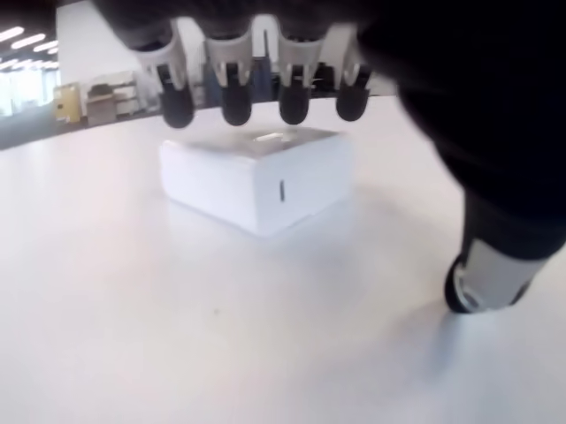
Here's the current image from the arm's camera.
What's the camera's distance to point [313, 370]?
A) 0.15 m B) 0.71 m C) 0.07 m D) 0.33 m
C
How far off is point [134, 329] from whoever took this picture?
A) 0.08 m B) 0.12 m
A
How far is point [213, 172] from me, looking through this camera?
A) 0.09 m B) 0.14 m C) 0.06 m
B
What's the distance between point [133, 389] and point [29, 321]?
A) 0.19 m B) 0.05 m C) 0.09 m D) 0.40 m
B
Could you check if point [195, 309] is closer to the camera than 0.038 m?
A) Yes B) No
B
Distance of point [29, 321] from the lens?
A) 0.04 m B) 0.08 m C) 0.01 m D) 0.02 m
B
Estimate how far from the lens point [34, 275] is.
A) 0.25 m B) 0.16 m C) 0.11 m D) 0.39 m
C
